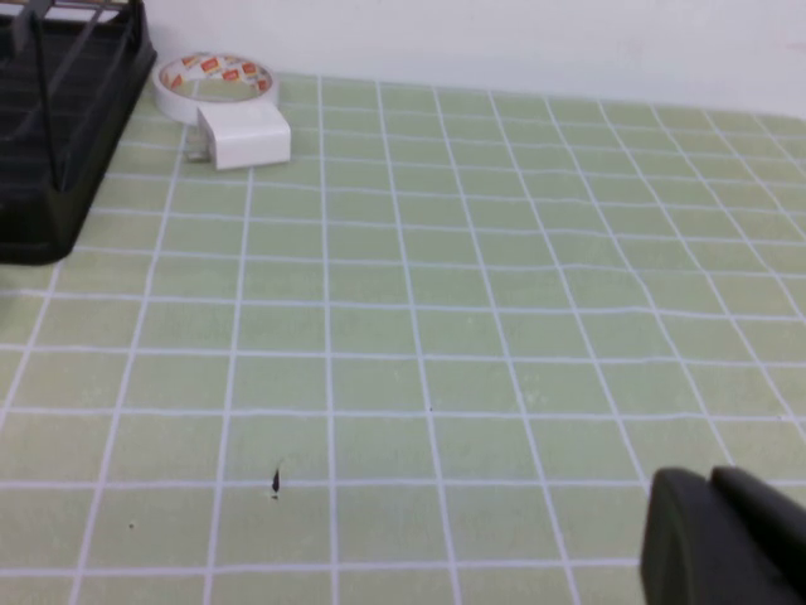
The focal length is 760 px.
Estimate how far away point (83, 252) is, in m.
0.439
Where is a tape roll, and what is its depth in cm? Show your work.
Position in the image: (199, 66)
Opposite edges: (154, 98), (268, 70)
Size in pixels = √((268 - 154)² + (98 - 70)²) = 117 px
Real size ≈ 9.4 cm
Distance from the camera = focal length × real size / size in pixels = 760 × 9.4 / 117 = 61.1 cm
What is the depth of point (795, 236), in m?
0.567
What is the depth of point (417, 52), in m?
0.661
